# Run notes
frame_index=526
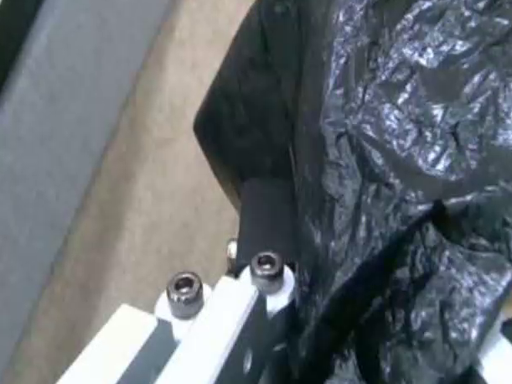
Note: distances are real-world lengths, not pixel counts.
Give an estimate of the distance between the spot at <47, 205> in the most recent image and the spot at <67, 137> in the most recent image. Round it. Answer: 0.06 m
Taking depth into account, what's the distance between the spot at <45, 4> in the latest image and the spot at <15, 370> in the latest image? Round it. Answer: 0.31 m
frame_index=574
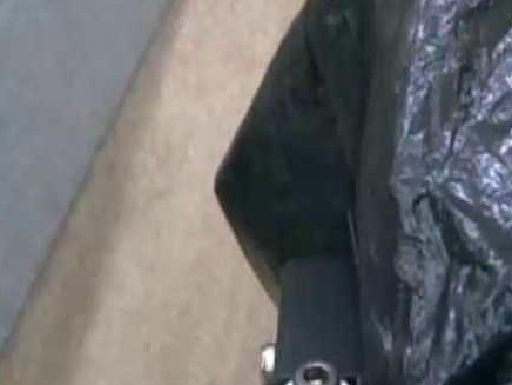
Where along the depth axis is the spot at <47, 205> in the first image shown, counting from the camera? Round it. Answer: 0.48 m
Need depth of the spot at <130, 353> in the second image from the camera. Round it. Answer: 0.51 m
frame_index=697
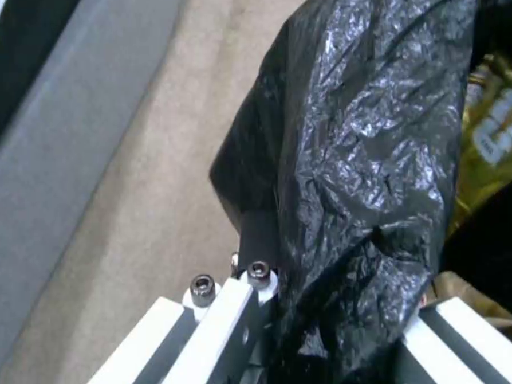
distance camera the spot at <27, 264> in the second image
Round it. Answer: 0.54 m
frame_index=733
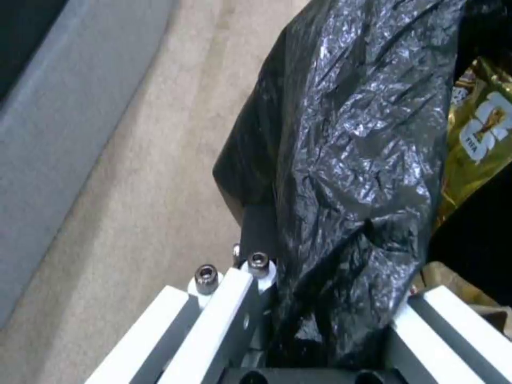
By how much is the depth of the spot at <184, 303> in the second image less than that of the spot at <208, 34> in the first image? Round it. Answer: 0.10 m
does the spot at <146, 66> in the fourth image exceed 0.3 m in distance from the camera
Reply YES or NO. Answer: YES
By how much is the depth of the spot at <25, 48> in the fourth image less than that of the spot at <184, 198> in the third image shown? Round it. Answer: 0.16 m
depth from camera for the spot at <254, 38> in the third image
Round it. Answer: 0.67 m
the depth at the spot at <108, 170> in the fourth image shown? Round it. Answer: 0.51 m
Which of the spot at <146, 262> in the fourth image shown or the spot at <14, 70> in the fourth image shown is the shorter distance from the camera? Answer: The spot at <14, 70> in the fourth image shown
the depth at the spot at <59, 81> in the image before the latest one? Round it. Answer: 0.40 m
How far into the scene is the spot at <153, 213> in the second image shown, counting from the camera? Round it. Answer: 0.57 m
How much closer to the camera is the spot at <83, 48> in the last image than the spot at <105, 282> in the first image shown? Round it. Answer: 0.08 m
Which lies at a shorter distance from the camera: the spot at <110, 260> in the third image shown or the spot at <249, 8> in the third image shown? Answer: The spot at <110, 260> in the third image shown
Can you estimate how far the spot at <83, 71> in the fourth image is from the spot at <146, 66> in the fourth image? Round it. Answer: 0.18 m
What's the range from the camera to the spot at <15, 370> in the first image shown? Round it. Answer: 0.49 m
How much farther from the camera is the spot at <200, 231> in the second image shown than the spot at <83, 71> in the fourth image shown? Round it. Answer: 0.11 m
